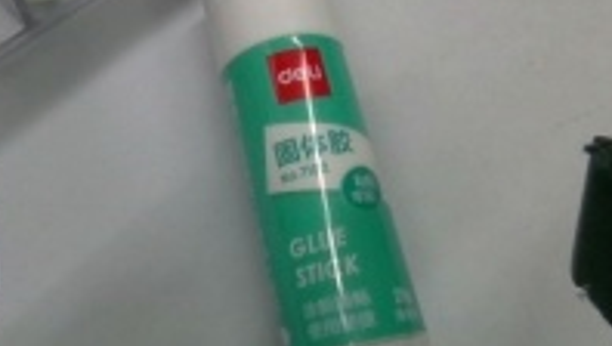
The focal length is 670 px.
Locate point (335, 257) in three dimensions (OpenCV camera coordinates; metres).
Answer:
(0.004, 0.014, 0.114)

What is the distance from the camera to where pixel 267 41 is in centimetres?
12.6

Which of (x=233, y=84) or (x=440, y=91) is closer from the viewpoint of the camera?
(x=233, y=84)

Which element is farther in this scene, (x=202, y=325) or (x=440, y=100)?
(x=440, y=100)

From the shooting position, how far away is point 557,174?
0.152 meters

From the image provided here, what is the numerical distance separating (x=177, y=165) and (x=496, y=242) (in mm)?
68

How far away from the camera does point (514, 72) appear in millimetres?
159

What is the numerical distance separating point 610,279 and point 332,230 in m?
0.042

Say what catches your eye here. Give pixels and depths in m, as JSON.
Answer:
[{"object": "glue stick", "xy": [316, 223], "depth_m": 0.116}]

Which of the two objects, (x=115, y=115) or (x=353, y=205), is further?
(x=115, y=115)

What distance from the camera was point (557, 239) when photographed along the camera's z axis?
147 mm

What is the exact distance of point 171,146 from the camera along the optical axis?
0.143m

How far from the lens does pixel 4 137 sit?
0.138m

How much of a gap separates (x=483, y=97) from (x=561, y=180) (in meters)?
0.024

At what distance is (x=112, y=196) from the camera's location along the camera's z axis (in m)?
0.138

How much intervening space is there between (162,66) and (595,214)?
3.69 inches

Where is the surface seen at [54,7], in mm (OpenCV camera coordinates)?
(-59, -39, 150)

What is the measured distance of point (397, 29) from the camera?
0.159 m
